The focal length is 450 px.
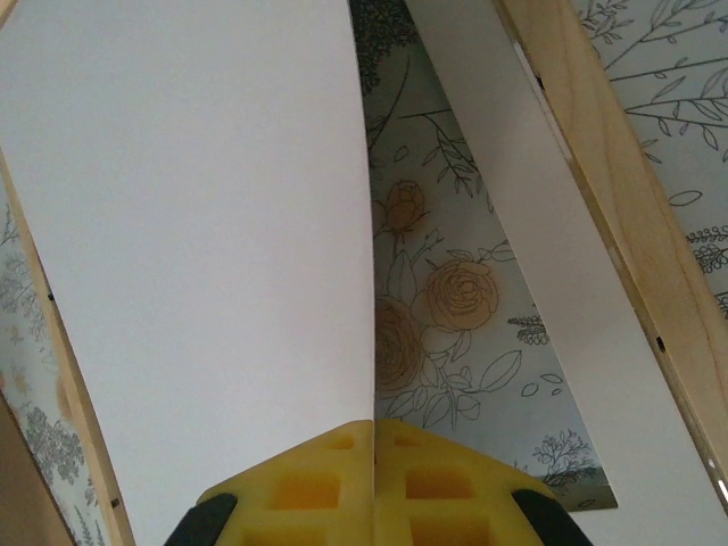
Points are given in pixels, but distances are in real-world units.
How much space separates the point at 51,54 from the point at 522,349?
0.322 metres

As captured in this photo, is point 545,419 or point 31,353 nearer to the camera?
point 545,419

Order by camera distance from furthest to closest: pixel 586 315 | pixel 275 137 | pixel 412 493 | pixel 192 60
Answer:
pixel 192 60 → pixel 275 137 → pixel 586 315 → pixel 412 493

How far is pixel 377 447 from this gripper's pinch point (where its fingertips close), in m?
0.017

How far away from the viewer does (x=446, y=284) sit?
16.4cm

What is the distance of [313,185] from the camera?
0.556 feet

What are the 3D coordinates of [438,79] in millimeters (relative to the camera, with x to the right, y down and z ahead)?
(26, -70, 159)

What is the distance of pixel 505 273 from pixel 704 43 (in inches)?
3.29

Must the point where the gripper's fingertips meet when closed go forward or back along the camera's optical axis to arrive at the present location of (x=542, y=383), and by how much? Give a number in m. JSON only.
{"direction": "forward", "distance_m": 0.056}

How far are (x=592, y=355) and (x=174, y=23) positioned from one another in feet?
0.778

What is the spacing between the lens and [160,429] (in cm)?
24.8

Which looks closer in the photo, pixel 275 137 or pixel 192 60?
pixel 275 137

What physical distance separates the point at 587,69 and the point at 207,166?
0.526ft

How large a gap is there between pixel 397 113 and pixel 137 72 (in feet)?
0.518

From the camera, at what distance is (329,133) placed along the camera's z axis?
16.4 centimetres

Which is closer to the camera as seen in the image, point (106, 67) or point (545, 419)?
point (545, 419)

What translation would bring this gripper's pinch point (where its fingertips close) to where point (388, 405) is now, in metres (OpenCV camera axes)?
(0.007, 0.018, 0.088)

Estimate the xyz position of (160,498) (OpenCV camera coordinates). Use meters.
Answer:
(-0.120, 0.131, 0.255)

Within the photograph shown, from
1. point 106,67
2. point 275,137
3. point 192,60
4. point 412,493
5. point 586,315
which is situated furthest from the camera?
point 106,67

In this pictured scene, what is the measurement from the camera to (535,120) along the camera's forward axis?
14.3 centimetres

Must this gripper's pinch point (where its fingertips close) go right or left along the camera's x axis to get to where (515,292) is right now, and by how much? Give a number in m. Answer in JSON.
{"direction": "right", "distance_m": 0.049}

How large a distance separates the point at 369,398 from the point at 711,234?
0.120 meters

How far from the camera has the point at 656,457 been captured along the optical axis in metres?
0.134

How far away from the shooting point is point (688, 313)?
0.126m

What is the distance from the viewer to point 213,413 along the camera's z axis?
0.223 metres

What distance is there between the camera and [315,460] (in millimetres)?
73

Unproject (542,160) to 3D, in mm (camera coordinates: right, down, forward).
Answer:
(57, -36, 143)
